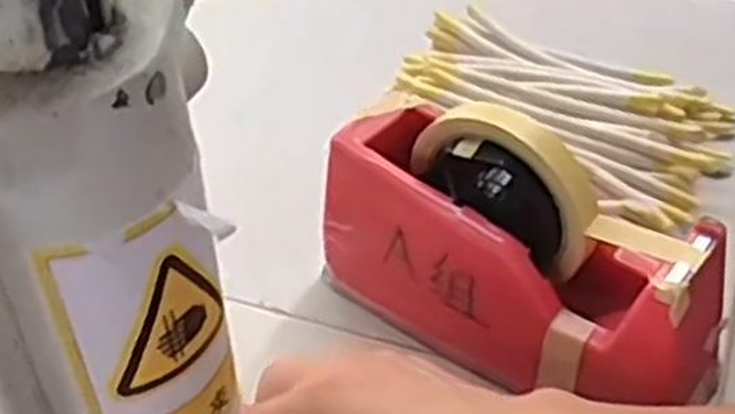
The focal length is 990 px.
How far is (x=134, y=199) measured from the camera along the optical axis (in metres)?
0.233

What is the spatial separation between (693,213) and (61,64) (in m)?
0.424

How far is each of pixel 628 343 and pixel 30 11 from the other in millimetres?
302

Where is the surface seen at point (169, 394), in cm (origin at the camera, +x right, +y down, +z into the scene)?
(-5.4, 5.1, 27.4)

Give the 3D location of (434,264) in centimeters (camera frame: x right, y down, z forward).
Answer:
(3.2, 2.7, 46.9)

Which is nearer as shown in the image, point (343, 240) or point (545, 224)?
point (545, 224)

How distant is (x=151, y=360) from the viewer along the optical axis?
0.263 metres

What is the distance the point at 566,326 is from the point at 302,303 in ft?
0.498

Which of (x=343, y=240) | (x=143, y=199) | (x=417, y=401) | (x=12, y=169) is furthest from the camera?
(x=343, y=240)

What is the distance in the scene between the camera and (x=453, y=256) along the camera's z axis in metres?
0.459

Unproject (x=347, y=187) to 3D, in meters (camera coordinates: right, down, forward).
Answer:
(-0.010, -0.010, 0.493)

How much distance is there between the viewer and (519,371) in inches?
18.60

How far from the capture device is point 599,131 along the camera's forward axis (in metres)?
0.593

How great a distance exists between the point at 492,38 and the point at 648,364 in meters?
0.307

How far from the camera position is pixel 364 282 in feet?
1.686

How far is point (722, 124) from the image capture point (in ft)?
2.049

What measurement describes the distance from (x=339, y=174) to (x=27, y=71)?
0.287 metres

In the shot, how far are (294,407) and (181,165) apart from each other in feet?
0.564

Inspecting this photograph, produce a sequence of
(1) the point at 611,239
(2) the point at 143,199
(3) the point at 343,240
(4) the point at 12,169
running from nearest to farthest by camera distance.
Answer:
(4) the point at 12,169
(2) the point at 143,199
(1) the point at 611,239
(3) the point at 343,240

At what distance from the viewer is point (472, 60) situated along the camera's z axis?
0.657 meters

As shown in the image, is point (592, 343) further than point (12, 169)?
Yes

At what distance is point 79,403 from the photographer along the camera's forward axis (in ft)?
0.874

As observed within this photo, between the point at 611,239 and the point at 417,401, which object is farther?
the point at 611,239
